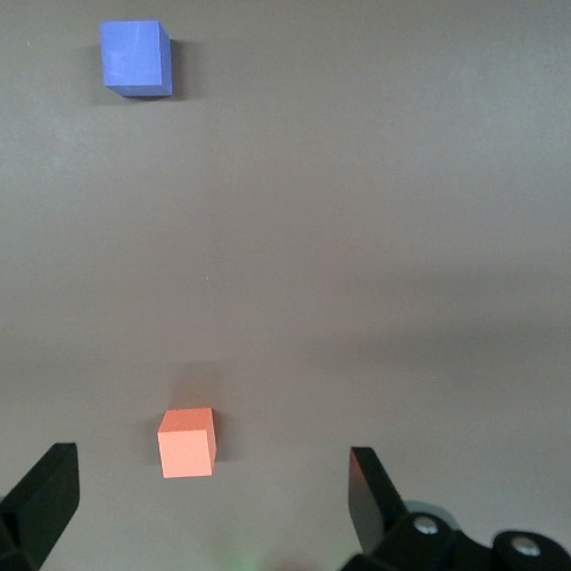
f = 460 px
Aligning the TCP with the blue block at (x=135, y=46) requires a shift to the left.
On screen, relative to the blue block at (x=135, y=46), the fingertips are lower.
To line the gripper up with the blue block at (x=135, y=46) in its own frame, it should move 10.0 centimeters to the left and 26.6 centimeters up.
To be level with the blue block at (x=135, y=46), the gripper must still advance 33.1 centimeters.
